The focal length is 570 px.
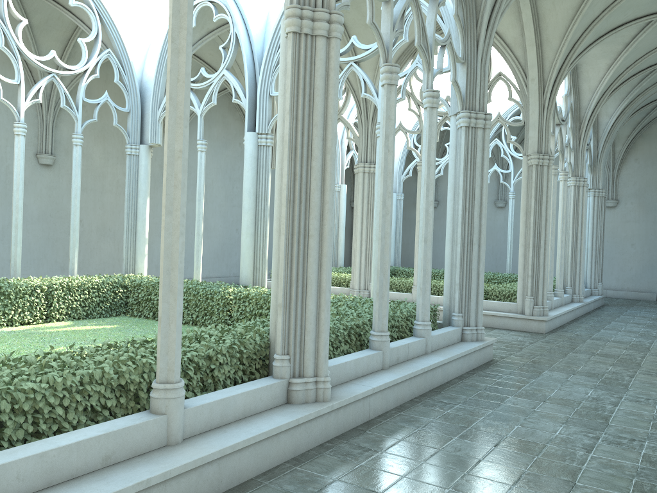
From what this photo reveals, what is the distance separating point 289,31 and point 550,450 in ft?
15.1

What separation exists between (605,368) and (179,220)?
7.80 metres

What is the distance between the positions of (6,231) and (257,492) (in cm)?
1419

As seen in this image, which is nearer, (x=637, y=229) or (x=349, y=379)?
(x=349, y=379)

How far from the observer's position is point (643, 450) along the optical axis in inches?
214

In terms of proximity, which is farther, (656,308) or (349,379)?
(656,308)

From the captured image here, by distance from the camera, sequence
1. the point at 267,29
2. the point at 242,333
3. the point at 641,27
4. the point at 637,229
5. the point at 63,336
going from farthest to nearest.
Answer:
the point at 637,229, the point at 641,27, the point at 267,29, the point at 63,336, the point at 242,333

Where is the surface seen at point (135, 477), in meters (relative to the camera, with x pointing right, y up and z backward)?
(-1.21, -1.45, -3.57)

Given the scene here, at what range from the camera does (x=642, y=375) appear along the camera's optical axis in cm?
876

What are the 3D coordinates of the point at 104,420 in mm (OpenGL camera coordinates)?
(-1680, -1300, -4262)

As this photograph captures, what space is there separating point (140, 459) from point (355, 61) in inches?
334

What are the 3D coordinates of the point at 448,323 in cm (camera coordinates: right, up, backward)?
(200, -128, -947)

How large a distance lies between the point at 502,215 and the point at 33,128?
63.7ft

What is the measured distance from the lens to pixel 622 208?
929 inches

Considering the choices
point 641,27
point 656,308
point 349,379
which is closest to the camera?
point 349,379

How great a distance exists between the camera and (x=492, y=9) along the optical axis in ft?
30.3

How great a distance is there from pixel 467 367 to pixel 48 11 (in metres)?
13.7

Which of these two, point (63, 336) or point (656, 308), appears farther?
point (656, 308)

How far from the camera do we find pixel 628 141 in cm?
2299

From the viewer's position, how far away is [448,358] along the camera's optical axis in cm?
778

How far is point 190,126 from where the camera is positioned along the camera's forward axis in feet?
68.6

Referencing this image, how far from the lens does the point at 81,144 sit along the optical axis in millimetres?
12716

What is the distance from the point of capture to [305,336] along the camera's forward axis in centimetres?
540
